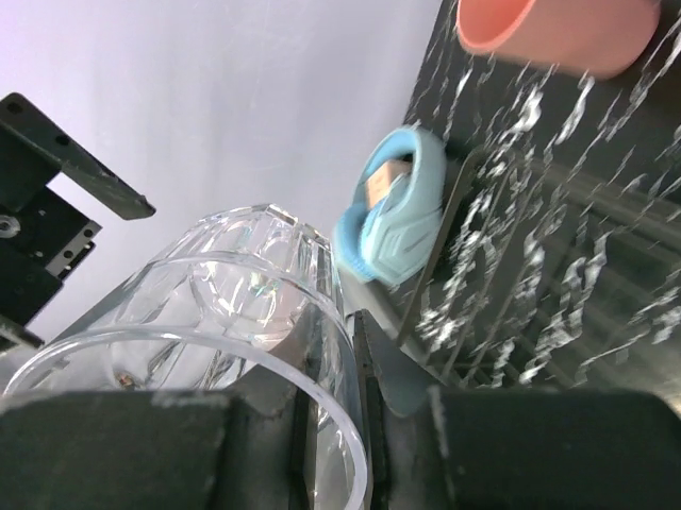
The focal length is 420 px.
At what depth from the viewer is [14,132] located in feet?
0.841

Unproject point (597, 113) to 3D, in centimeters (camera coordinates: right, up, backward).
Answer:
(21.1, 12.2, -34.4)

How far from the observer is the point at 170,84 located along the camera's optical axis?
0.563m

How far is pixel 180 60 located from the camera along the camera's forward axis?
55.1cm

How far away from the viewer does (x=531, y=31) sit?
0.268 metres

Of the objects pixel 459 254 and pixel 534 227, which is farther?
pixel 459 254

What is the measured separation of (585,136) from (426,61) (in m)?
0.305

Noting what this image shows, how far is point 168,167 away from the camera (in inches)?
24.27

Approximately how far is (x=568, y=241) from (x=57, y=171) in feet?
1.306

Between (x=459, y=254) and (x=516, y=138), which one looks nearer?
(x=516, y=138)

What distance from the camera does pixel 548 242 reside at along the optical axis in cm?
38.0

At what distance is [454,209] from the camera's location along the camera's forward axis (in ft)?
1.640

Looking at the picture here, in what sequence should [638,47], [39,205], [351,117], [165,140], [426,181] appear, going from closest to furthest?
1. [39,205]
2. [638,47]
3. [426,181]
4. [165,140]
5. [351,117]

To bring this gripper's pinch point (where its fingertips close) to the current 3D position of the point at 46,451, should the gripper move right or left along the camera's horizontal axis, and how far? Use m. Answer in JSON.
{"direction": "left", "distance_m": 0.021}

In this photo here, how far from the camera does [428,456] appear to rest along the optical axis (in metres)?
0.037

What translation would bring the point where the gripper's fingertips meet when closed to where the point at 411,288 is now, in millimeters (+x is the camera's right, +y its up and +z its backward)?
(94, -21, -429)

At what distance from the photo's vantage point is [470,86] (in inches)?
19.42

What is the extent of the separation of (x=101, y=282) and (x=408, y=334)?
1.636 ft

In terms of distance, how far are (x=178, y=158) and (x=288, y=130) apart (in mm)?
171

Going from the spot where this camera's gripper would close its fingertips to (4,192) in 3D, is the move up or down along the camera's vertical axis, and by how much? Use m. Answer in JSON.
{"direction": "up", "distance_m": 0.062}

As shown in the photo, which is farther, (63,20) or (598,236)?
(63,20)

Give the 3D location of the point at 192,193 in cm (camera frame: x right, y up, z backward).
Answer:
(-23.8, 10.3, -64.8)

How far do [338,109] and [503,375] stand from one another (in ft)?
1.501

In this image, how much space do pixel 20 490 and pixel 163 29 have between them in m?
0.624

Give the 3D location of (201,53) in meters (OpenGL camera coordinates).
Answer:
(-0.192, 0.277, -0.556)

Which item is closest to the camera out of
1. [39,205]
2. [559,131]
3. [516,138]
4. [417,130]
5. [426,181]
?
[39,205]

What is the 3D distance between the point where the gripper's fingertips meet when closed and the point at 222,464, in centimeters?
11.3
